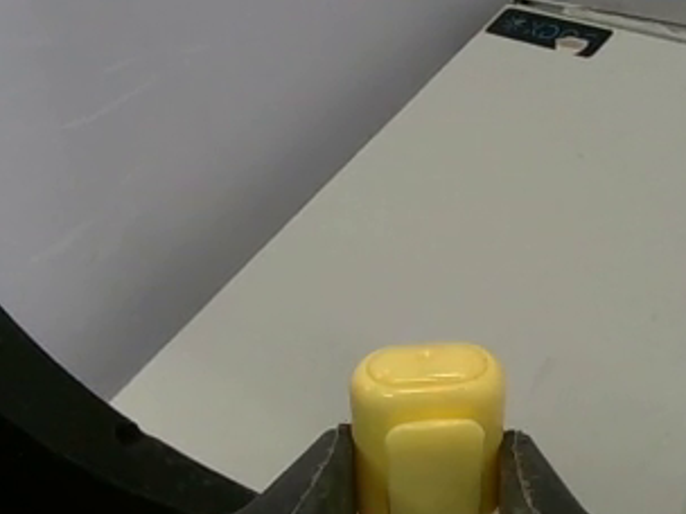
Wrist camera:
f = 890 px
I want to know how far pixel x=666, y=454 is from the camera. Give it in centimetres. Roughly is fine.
Around 44 centimetres.
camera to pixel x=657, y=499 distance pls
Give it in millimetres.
I'd estimate 423 millimetres.
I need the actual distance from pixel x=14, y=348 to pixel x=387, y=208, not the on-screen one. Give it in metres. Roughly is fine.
0.50 metres
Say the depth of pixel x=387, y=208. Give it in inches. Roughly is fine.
It's roughly 26 inches from the lens.
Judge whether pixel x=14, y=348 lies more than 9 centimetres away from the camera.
Yes.
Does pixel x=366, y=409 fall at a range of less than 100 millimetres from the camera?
No.
